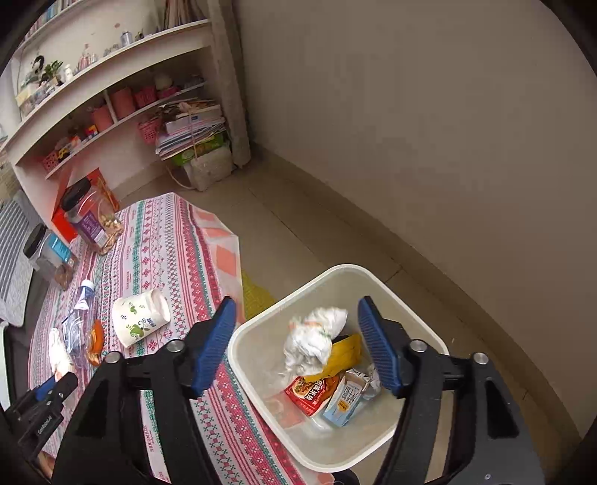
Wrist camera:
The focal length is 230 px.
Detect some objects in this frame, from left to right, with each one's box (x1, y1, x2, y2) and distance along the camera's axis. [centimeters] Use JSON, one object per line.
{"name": "white paper cup", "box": [112, 289, 171, 347], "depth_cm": 24.7}
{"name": "pink plastic basket", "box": [134, 85, 157, 109], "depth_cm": 75.8}
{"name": "pink plastic basket", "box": [138, 117, 161, 145], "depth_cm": 85.9}
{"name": "stack of papers", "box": [156, 101, 226, 159], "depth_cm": 83.2}
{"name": "pink plastic basket", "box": [157, 86, 180, 99], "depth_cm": 77.9}
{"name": "white plastic bin", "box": [228, 265, 448, 472], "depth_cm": 32.7}
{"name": "red snack wrapper", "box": [285, 376, 339, 417], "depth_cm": 38.7}
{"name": "yellow wrapper", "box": [304, 334, 361, 382], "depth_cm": 40.5}
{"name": "blue drink carton", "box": [323, 369, 371, 426], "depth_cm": 36.8}
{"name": "crumpled white tissue", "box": [363, 363, 382, 400], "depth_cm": 35.9}

